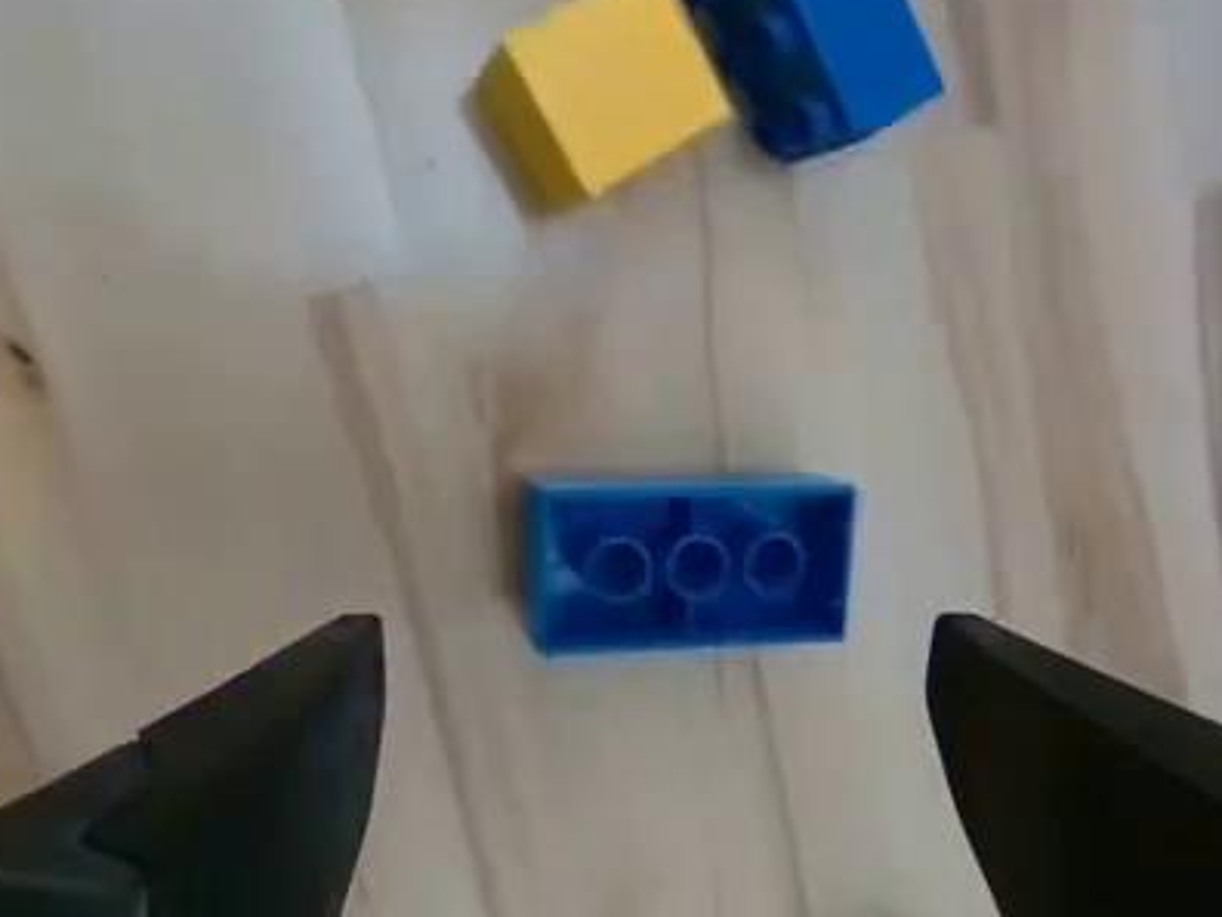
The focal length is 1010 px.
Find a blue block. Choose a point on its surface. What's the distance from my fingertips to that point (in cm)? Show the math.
Where the fingertips would meet: pixel (656, 661), depth: about 10.9 cm
Blue block: pixel (692, 560), depth: about 19.6 cm
Forward = object depth - fingertip depth = 19.6 - 10.9 = 8.7 cm
Right of the fingertips: about 1.5 cm
Down from the fingertips: about -0.5 cm
Straight-line distance = sqrt(forward^2 + right^2 + down^2) = sqrt(8.7^2 + 1.5^2 + (-0.5)^2) = 8.8 cm
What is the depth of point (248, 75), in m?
0.18
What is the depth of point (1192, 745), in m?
0.07
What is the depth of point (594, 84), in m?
0.17
